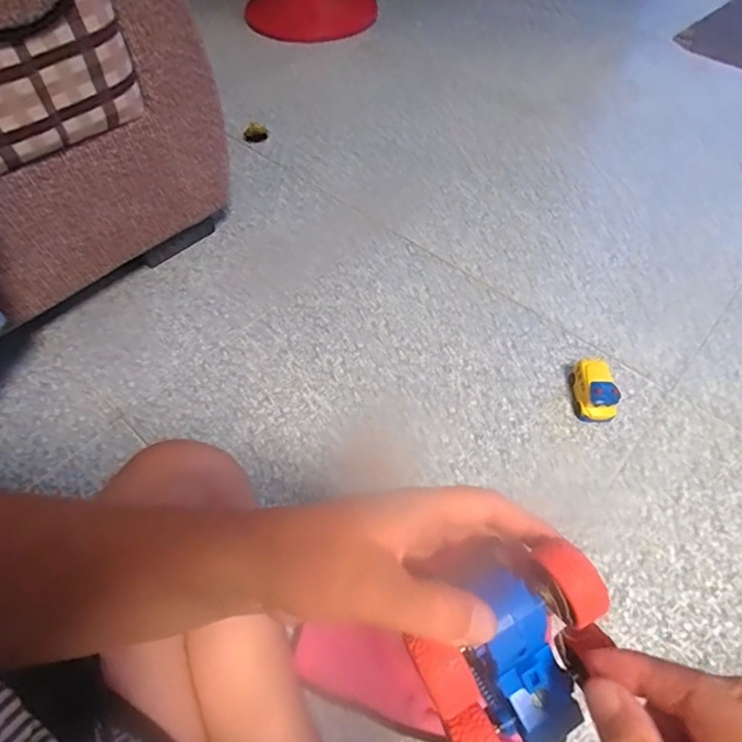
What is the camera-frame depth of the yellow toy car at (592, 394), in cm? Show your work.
Opposite edges: (595, 358), (595, 422)
True span parallel to the image plane ≈ 9.8 cm
Span in the image = 422 − 358 = 64 px
Focal length ≈ 490 px
Distance from the camera = focal length × true span ÷ span in the image = 490 × 9.8 ÷ 64 = 75.0 cm
